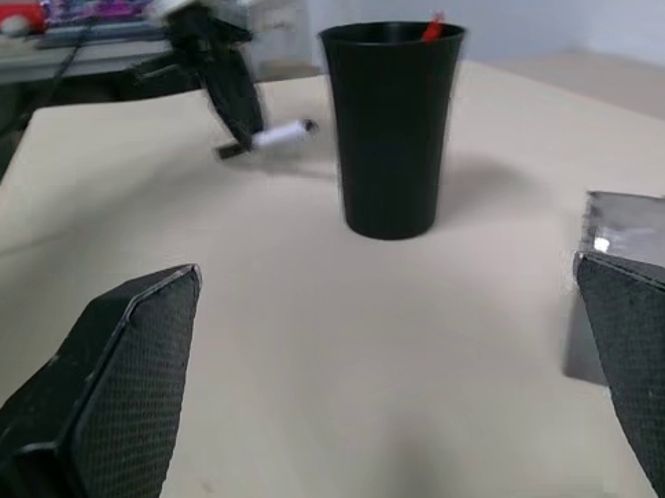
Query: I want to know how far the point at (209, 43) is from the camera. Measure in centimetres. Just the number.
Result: 35.4
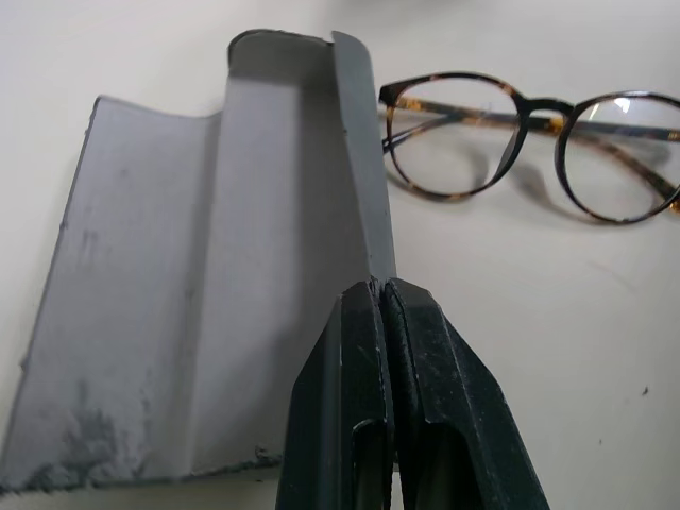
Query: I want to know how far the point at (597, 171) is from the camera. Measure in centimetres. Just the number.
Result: 18.0
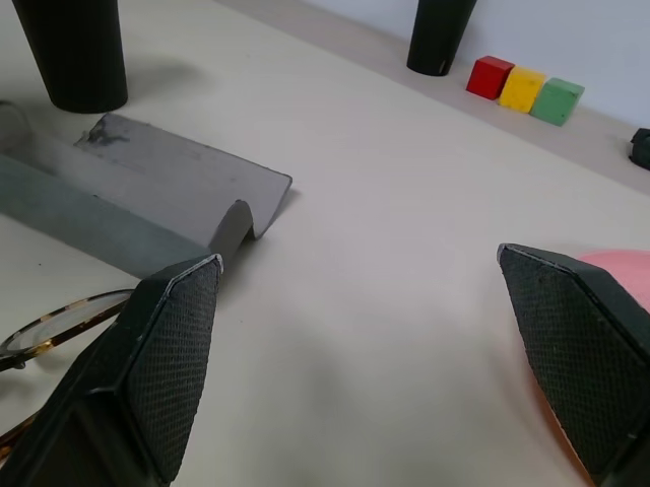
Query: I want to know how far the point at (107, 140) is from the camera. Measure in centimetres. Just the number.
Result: 29.7
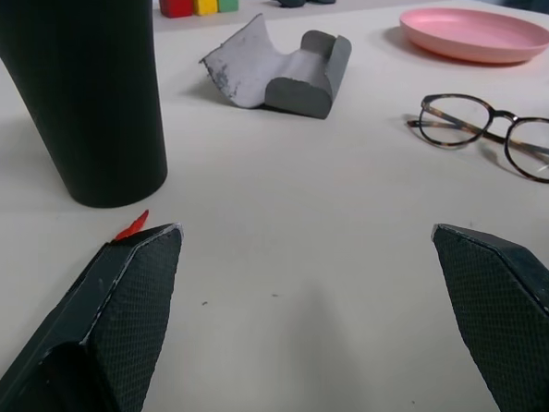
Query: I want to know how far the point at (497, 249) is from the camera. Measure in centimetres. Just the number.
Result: 7.6
